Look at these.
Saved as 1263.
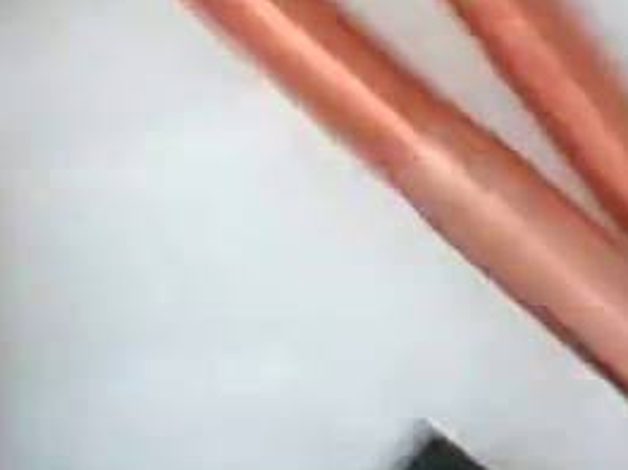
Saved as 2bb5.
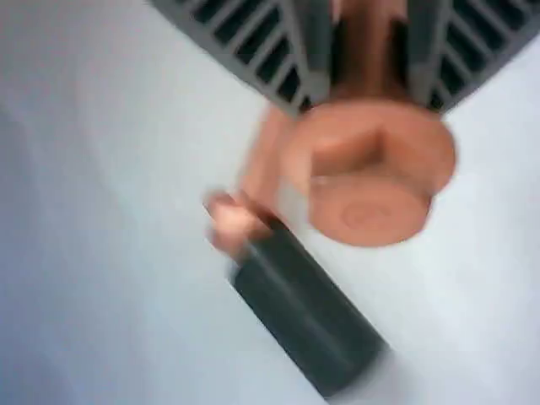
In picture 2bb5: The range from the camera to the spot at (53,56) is 19.0 cm.
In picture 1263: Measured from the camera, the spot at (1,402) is 20.3 cm away.
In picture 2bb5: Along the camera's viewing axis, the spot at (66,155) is 21.0 cm out.
